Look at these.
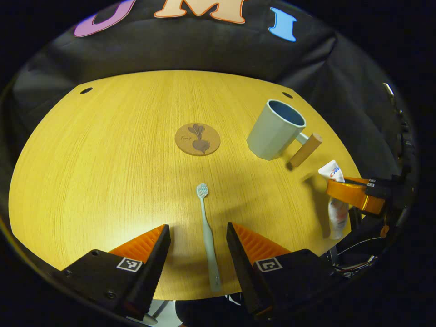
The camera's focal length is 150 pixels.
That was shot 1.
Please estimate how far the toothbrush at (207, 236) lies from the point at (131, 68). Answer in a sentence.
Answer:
It comes to 67.5 cm.
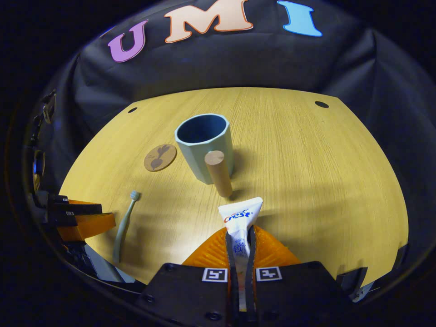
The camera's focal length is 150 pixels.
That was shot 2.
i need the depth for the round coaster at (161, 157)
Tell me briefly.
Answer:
Looks like 31.8 cm.
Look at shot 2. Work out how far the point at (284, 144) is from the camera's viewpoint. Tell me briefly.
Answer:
28.7 cm.
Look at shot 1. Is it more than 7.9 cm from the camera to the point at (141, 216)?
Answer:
yes
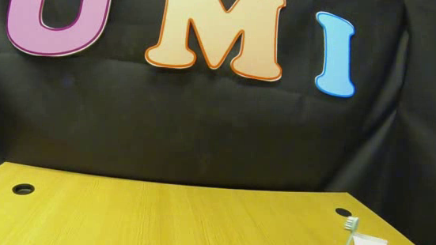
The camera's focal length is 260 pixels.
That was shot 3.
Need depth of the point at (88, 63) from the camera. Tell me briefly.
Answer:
Approximately 49.5 cm.
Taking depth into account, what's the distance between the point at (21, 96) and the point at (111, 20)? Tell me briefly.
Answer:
roughly 29.2 cm
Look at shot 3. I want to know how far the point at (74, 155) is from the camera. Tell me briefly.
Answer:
Close to 53.4 cm.
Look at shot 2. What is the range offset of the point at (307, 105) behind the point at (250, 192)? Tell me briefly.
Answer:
About 15.9 cm.
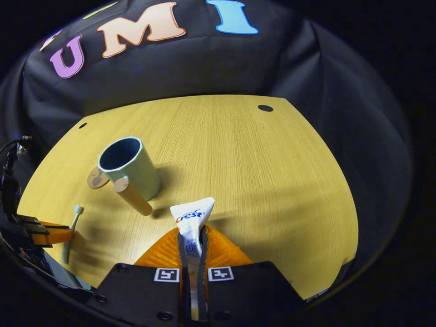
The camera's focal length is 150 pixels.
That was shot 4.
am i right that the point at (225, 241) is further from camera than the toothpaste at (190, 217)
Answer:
no
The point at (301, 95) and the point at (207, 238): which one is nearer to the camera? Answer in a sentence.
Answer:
I'd say the point at (207, 238).
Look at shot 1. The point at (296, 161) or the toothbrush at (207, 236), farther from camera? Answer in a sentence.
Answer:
The point at (296, 161) is deeper.
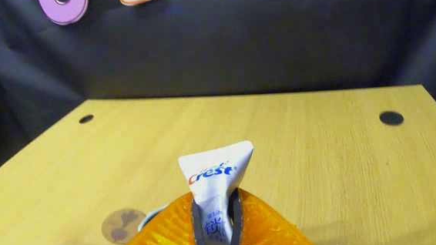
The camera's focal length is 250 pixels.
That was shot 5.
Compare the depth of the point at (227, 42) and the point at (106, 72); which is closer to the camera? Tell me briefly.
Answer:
The point at (227, 42), I think.
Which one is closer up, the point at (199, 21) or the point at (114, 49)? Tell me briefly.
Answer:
the point at (199, 21)
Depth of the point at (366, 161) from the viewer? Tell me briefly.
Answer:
Roughly 38.9 cm.
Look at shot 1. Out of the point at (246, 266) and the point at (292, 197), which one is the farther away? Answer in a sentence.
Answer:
That's the point at (292, 197).
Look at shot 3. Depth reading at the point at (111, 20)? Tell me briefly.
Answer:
48.7 cm, roughly.
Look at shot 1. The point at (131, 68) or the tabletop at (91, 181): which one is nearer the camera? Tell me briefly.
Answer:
Going with the tabletop at (91, 181).
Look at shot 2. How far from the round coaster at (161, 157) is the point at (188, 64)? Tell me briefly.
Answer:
roughly 51.7 cm
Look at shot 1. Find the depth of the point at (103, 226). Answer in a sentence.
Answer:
I'd estimate 12.4 cm.
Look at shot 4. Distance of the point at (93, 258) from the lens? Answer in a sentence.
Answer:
Its depth is about 12.9 cm.
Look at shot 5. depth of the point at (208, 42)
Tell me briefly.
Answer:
Roughly 62.2 cm from the viewpoint.
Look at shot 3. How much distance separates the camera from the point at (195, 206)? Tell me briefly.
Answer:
Roughly 52.1 cm from the viewpoint.
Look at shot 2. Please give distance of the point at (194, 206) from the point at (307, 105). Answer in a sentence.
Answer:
My estimate is 47.8 cm.
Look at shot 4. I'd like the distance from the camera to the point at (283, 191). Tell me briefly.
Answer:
Somewhere near 23.7 cm.
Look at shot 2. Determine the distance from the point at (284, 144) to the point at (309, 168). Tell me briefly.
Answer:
About 8.4 cm.
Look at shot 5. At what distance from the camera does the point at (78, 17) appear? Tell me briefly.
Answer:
Roughly 64.5 cm from the viewpoint.
